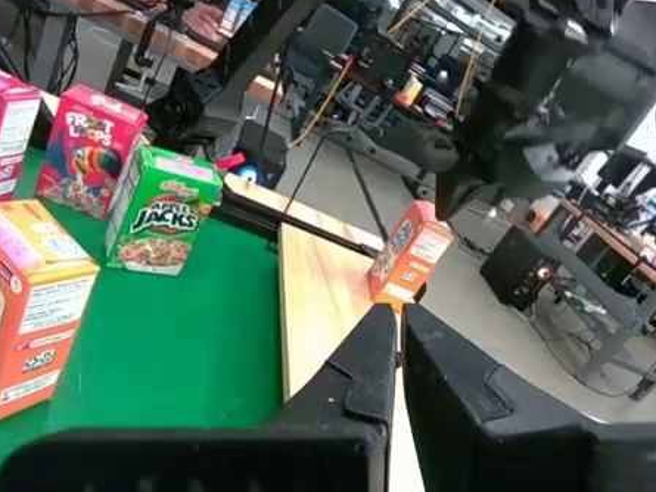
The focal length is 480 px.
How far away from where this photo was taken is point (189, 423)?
378mm

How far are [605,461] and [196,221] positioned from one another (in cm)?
48.4

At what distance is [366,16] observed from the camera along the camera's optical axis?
4.28 meters

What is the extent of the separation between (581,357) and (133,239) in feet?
10.81

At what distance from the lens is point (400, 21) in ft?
13.99

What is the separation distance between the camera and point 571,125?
37.8 cm

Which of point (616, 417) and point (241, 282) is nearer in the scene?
point (241, 282)

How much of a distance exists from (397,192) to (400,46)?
1306 millimetres

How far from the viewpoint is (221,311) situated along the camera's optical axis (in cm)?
51.3

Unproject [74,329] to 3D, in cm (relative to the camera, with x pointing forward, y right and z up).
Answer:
(30.9, -15.7, -5.2)

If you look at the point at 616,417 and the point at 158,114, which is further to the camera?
the point at 616,417

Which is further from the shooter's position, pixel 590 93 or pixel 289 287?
pixel 289 287

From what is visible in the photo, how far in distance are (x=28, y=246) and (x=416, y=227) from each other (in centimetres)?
38.6

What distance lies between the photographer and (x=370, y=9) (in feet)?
13.97

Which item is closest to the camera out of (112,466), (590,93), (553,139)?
(112,466)

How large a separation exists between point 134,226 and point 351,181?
3.71 meters

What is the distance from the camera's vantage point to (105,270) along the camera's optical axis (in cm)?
48.2

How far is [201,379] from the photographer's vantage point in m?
0.42

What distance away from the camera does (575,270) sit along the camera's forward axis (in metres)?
3.17

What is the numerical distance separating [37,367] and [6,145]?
0.24 meters

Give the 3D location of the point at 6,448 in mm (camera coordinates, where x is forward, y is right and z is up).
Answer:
(302, -194, -123)

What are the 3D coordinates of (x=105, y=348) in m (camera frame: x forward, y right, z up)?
(0.402, -0.180, -0.083)

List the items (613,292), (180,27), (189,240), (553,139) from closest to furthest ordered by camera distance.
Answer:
(553,139) → (189,240) → (180,27) → (613,292)
